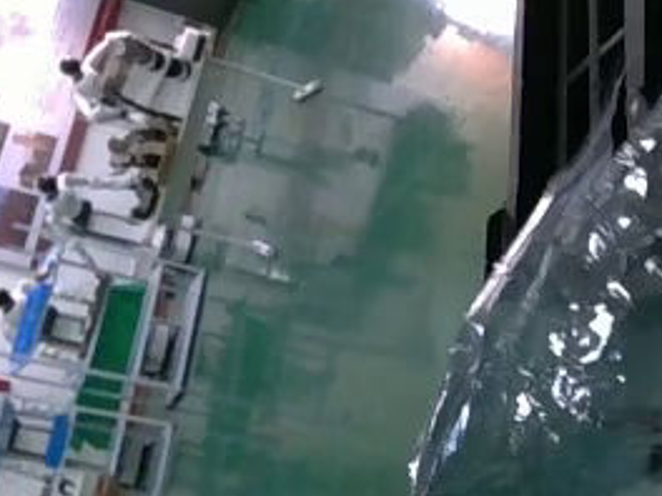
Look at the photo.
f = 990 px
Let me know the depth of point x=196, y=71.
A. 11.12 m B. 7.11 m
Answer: B
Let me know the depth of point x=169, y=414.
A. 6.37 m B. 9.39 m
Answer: A
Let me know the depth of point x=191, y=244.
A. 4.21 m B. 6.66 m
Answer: B
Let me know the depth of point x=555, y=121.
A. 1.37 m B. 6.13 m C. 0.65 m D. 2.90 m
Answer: C
